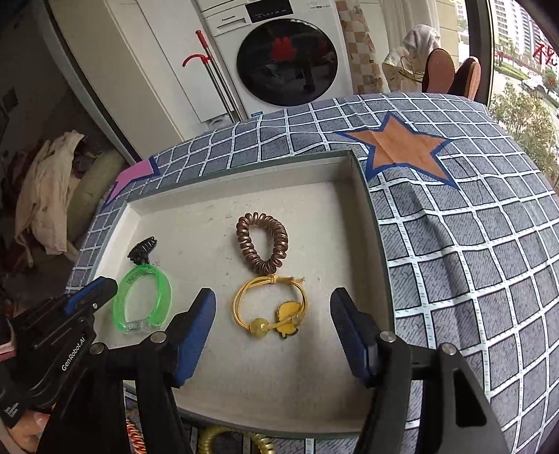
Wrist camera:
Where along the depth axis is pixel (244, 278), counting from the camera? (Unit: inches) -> 6.9 inches.
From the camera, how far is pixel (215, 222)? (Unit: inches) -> 8.8 inches.
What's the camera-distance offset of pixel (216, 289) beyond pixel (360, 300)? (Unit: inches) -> 1.4 inches.
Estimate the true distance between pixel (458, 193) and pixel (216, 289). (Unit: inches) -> 9.6 inches.
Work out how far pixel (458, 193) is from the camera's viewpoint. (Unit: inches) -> 6.6 inches.
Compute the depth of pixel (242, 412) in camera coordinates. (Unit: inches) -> 4.4 inches.
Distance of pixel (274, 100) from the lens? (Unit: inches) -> 41.5 inches.
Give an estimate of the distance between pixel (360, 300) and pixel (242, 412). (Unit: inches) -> 4.5 inches.
